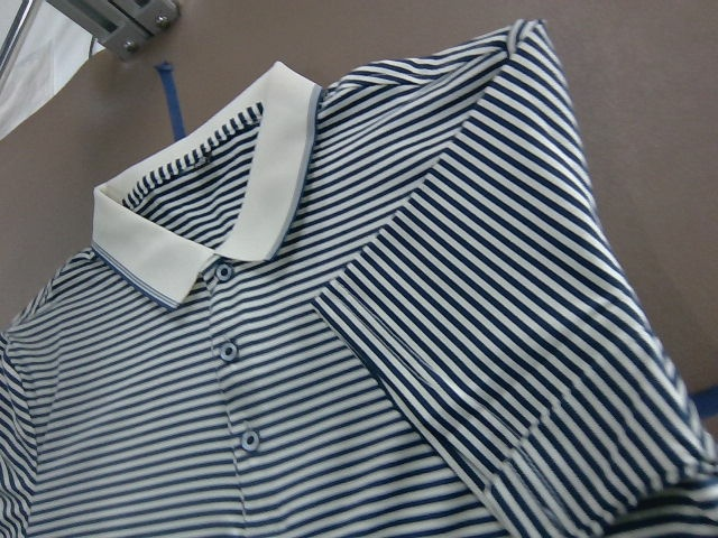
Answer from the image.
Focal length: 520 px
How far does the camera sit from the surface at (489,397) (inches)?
9.1 inches
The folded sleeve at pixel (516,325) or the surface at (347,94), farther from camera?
the surface at (347,94)
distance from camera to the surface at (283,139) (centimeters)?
31.7 centimeters
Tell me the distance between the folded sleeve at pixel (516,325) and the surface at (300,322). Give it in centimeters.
11.9 centimeters
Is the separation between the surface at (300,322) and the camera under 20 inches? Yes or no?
yes
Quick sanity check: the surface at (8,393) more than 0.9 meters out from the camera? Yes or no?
no
